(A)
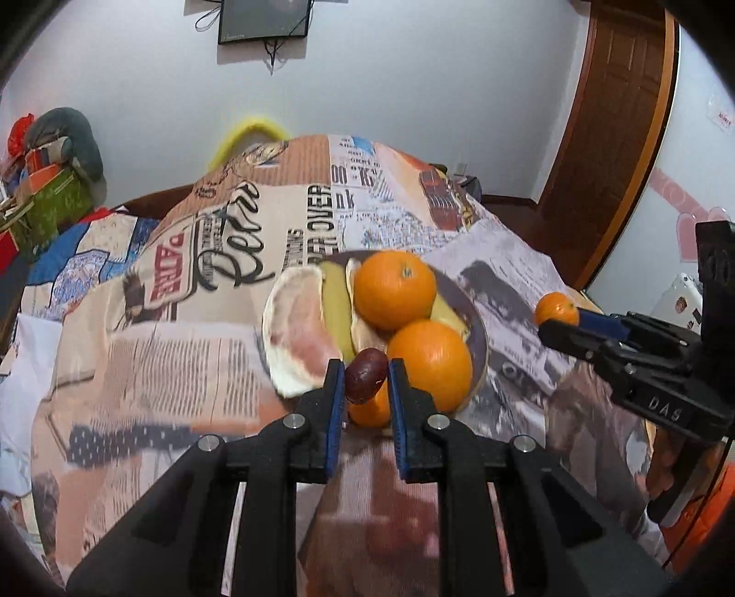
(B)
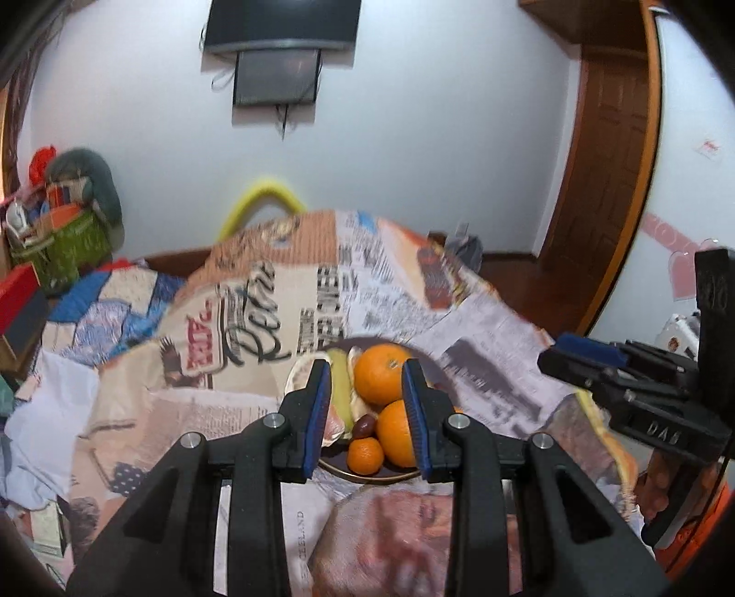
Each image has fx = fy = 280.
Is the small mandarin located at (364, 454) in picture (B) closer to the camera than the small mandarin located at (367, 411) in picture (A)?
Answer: no
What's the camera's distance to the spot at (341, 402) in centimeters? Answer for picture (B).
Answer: 26.9 centimetres
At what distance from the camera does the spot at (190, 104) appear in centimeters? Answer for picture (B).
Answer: 92.1 centimetres
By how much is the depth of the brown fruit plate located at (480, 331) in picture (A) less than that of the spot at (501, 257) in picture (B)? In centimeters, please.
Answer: 187.0 centimetres
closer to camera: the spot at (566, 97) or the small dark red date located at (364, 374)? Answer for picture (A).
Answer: the small dark red date located at (364, 374)
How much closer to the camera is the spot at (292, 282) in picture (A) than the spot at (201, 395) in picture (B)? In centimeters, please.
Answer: 3.6 centimetres
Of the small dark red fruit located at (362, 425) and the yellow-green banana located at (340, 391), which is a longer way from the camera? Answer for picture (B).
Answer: the yellow-green banana
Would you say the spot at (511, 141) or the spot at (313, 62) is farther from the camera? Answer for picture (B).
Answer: the spot at (511, 141)
